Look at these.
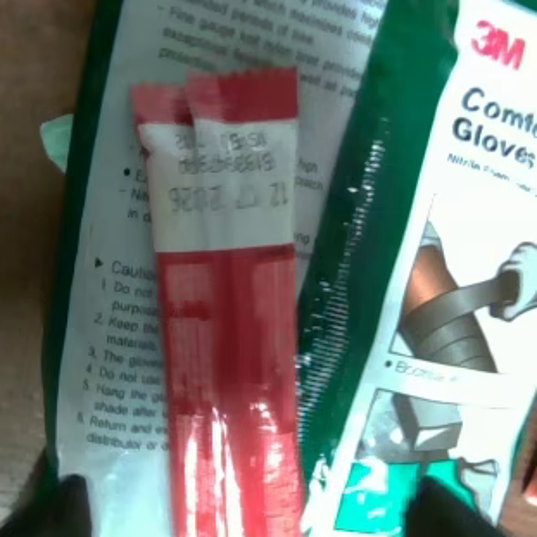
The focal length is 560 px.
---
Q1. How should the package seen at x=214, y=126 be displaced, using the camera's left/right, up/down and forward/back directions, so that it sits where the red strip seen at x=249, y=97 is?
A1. Right by 0.6 cm / up by 0.6 cm / forward by 0.2 cm.

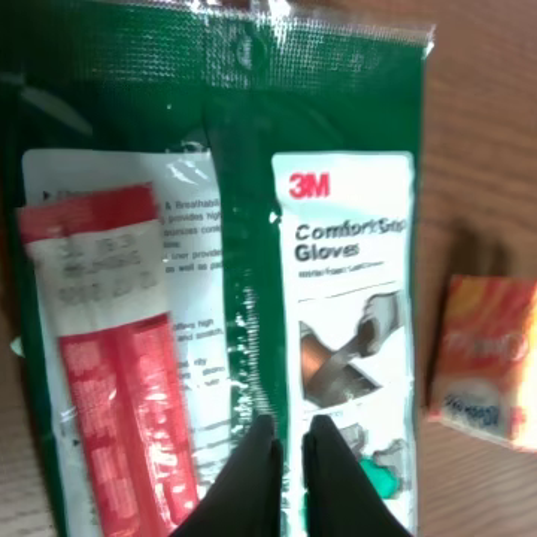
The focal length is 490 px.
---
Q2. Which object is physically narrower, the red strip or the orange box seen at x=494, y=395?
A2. The red strip.

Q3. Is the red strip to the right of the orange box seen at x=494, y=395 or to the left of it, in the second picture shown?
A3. Left.

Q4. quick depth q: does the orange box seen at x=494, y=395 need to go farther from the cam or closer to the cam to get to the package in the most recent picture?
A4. Closer.

